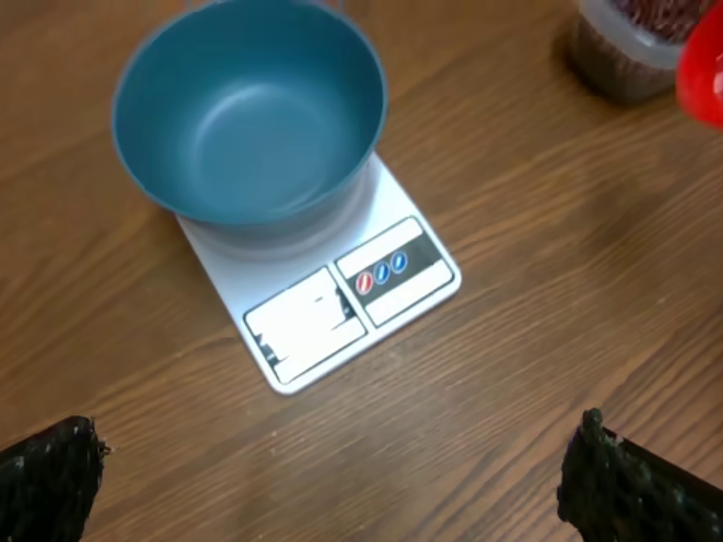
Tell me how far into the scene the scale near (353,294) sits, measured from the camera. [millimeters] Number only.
337
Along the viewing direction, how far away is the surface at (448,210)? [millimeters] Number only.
381
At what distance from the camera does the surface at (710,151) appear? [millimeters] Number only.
400
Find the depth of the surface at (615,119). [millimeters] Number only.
410
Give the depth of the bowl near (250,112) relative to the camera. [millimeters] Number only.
356
